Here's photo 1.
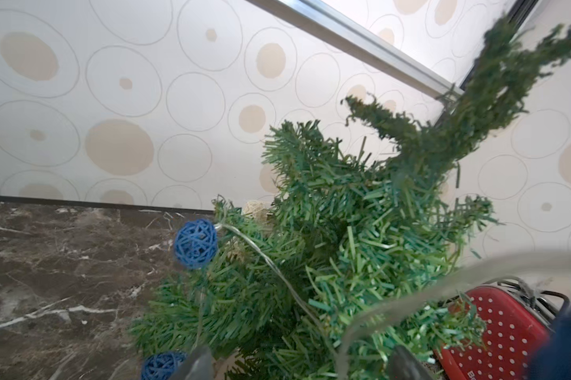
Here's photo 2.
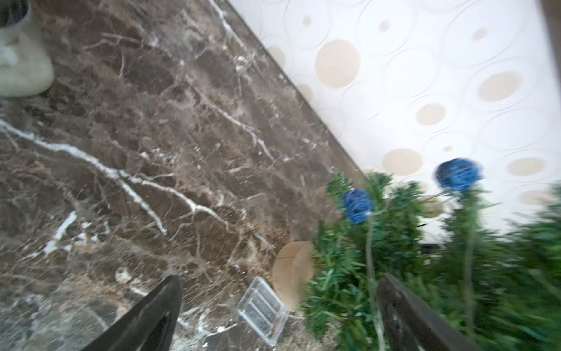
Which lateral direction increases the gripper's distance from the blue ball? left
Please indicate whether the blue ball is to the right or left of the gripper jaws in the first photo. left
